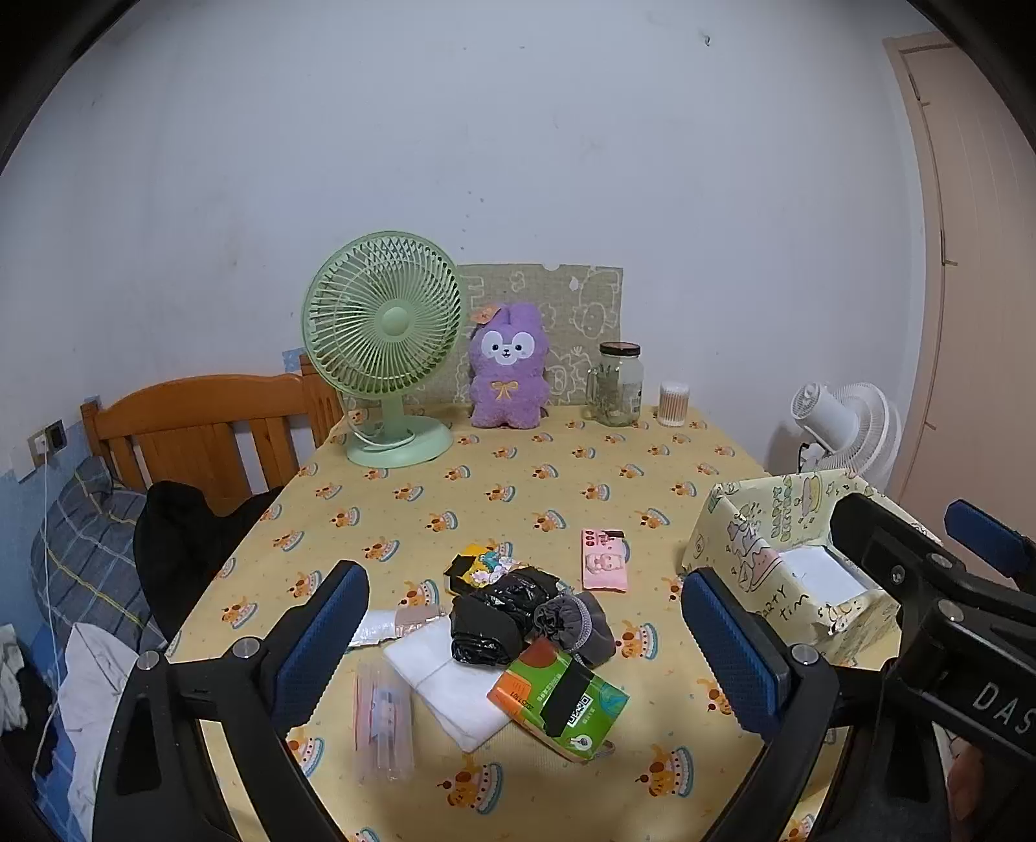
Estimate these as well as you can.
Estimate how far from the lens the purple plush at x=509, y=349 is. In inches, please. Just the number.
26.0
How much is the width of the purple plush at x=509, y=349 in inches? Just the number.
4.9
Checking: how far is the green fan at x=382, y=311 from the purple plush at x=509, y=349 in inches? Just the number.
10.7
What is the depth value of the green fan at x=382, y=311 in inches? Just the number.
16.9
